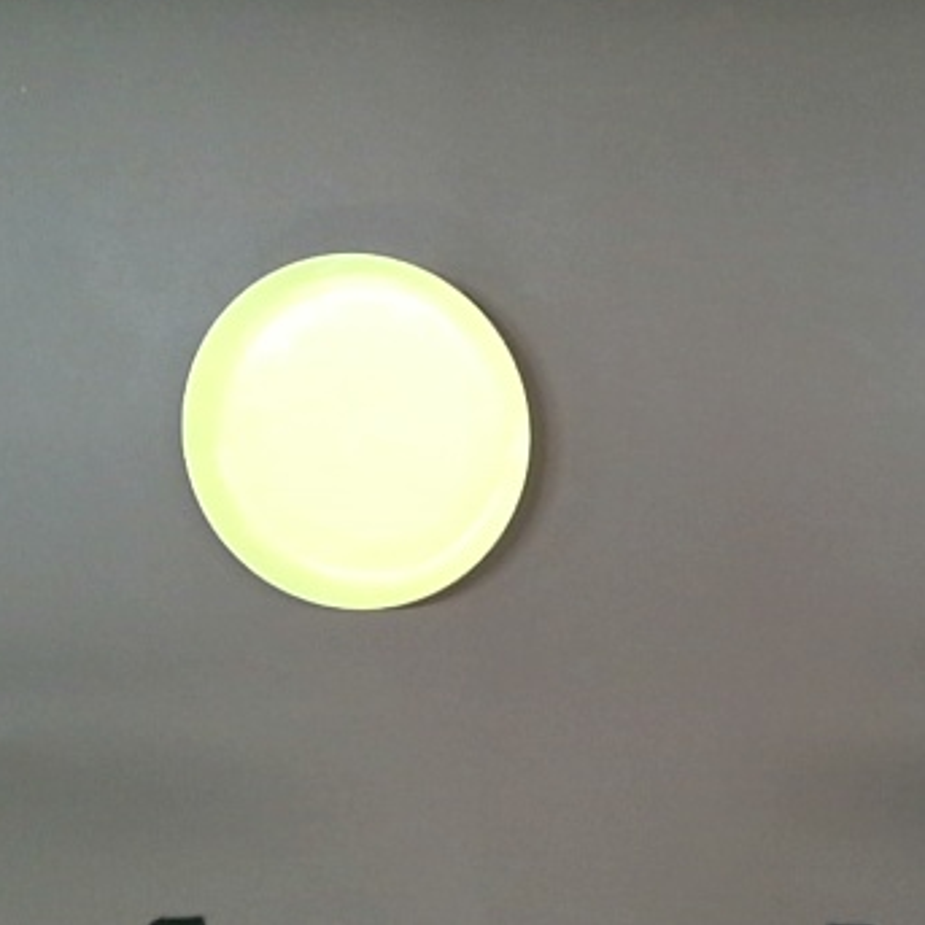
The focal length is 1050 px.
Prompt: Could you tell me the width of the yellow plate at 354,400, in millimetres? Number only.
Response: 184

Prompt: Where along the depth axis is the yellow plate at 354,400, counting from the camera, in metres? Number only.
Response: 0.557

